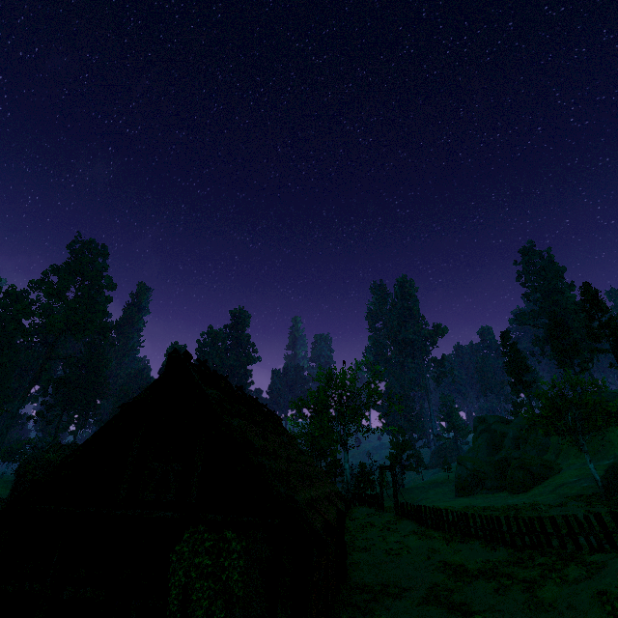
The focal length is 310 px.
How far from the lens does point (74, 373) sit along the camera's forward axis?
73.2 m

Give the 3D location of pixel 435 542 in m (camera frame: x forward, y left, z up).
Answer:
(17.92, -7.31, -13.53)

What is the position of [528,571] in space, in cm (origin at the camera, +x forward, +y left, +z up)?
(1277, -908, -1083)

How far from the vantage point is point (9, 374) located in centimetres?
6906

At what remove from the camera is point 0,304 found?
67.2 m

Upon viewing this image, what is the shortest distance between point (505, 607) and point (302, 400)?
28.3 m

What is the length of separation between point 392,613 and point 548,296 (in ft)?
269

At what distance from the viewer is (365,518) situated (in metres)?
25.3

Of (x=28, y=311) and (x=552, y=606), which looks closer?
(x=552, y=606)

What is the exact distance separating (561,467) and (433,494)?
18613 millimetres

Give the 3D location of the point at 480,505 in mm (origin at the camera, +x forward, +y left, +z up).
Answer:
(32000, -17750, -20350)

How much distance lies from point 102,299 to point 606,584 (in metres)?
89.5

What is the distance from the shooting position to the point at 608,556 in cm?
1104

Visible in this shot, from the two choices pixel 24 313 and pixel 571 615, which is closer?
pixel 571 615

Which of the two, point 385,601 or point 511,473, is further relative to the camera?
point 511,473

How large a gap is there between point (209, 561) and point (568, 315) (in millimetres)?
87308

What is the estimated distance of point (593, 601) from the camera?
9.56 metres

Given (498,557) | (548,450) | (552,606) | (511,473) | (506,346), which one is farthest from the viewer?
(506,346)

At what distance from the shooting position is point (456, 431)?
78.9 m

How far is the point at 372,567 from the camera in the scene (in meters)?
17.2

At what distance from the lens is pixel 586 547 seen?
1374 centimetres

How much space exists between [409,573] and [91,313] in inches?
3093

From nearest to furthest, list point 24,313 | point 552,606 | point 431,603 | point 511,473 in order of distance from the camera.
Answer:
point 552,606 < point 431,603 < point 511,473 < point 24,313
